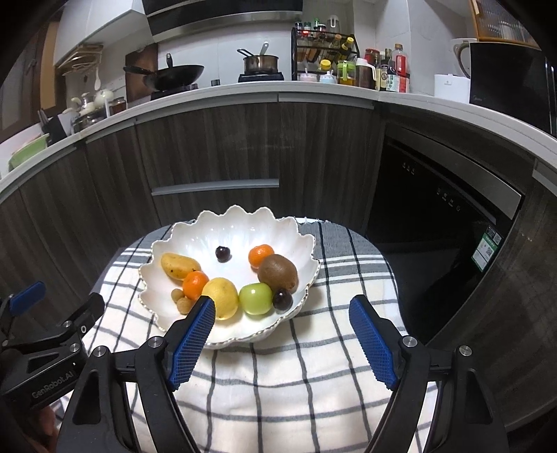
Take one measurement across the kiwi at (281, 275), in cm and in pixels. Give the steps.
Physical span ≈ 6.2 cm
Edge pixels: (262, 261), (296, 287)
Apparent span = √((296 - 262)² + (287 - 261)²) = 43 px
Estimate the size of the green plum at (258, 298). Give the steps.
Physical span ≈ 4.5 cm
Edge pixels: (239, 298), (272, 298)
Apparent span = 272 - 239 = 33 px
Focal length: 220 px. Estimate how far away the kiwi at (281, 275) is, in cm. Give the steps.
Depth = focal length · physical span / apparent span = 220 · 6.2 / 43 = 31.7 cm
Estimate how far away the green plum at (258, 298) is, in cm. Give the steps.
Depth = focal length · physical span / apparent span = 220 · 4.5 / 33 = 30.0 cm
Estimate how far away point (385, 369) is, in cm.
6.5
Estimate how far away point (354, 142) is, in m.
0.73
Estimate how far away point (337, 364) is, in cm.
24.0
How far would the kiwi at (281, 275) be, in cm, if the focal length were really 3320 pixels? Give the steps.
Depth = focal length · physical span / apparent span = 3320 · 6.2 / 43 = 478.7 cm
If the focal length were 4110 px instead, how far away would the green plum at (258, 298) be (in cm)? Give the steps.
Depth = focal length · physical span / apparent span = 4110 · 4.5 / 33 = 560.5 cm
